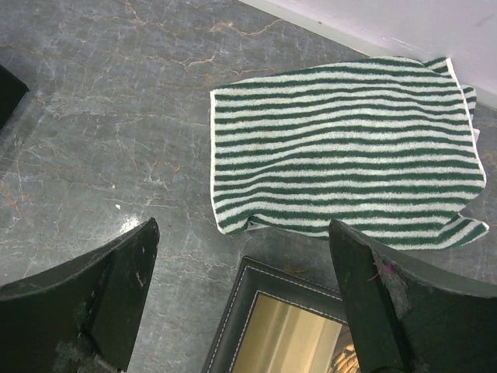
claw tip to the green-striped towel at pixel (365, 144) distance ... 11.6 in.
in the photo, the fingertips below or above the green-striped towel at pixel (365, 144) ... Below.
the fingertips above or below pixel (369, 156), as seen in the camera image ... Below.
